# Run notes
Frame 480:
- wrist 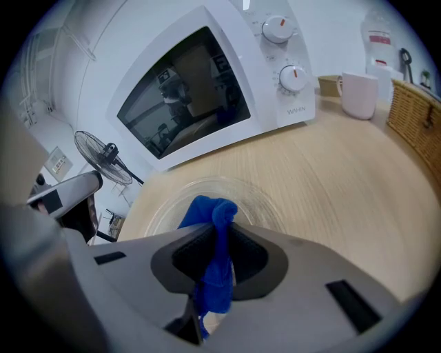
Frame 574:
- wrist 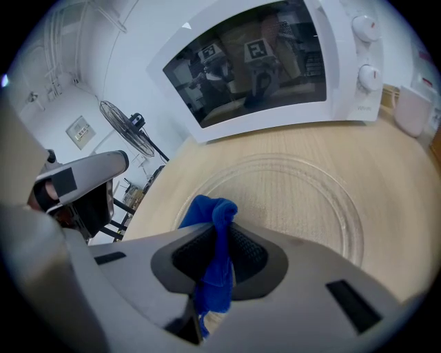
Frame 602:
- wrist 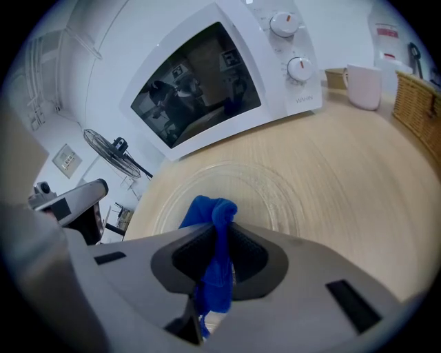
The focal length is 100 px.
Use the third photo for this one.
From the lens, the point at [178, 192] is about 9in away.
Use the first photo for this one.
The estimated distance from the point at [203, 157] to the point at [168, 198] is 5in.
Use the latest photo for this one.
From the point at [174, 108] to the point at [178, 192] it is 8in.
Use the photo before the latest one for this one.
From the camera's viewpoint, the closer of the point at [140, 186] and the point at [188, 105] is the point at [188, 105].
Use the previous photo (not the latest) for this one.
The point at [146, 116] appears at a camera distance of 49in.
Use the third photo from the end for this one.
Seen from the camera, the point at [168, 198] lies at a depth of 9in.
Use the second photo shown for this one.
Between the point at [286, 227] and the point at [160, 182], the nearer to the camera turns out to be the point at [286, 227].
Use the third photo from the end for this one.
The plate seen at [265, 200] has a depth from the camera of 5in.
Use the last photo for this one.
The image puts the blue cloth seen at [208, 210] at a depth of 4in.
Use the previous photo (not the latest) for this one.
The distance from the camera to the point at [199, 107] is 8in.
